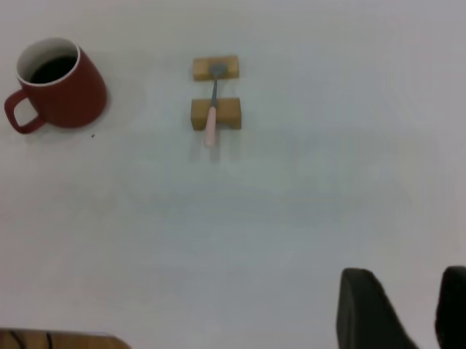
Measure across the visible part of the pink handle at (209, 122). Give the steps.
True span ≈ 5.0 cm
Edges: (209, 147), (210, 107)
Apparent span = √((210 - 209)² + (147 - 107)²) = 40 px
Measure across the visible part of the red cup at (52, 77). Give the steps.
True span ≈ 11.0 cm
Edges: (48, 38), (58, 126)
Apparent span = √((58 - 48)² + (126 - 38)²) = 89 px
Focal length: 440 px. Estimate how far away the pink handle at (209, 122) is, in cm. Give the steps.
Depth = focal length × true span / apparent span = 440 × 5.0 / 40 = 55.0 cm
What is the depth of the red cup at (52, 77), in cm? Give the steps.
Depth = focal length × true span / apparent span = 440 × 11.0 / 89 = 54.4 cm
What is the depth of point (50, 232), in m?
0.527
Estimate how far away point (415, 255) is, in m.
0.481
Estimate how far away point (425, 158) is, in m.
0.535
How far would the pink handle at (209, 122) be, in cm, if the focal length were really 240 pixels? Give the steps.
Depth = focal length × true span / apparent span = 240 × 5.0 / 40 = 30.0 cm
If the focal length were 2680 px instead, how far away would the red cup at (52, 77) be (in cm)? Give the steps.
Depth = focal length × true span / apparent span = 2680 × 11.0 / 89 = 331.2 cm
